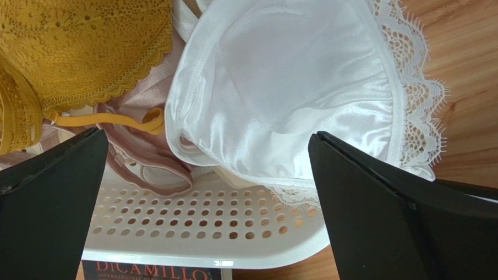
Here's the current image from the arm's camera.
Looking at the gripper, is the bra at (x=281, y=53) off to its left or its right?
Right, as far as I can tell.

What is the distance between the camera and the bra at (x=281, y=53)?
Roughly 20.7 centimeters.

